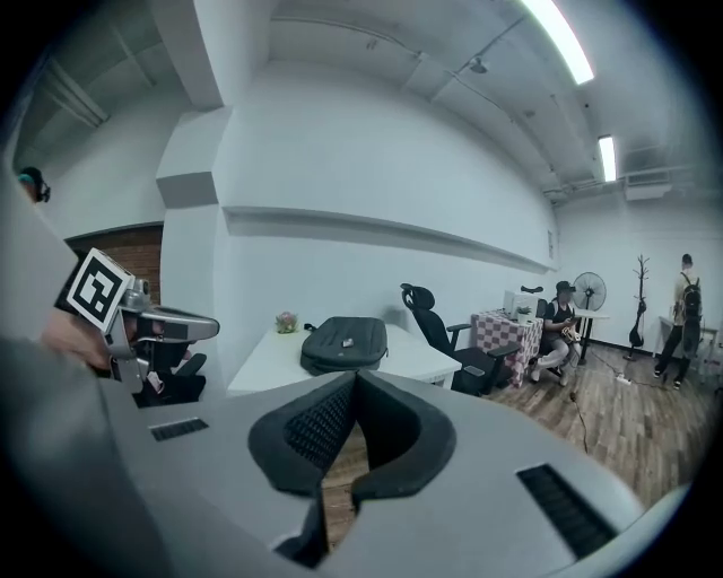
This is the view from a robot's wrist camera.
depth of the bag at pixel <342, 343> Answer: Somewhere near 0.69 m.
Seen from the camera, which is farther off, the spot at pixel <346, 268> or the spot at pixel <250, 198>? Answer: Probably the spot at pixel <346, 268>.
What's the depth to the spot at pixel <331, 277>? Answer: It's about 1.19 m away.
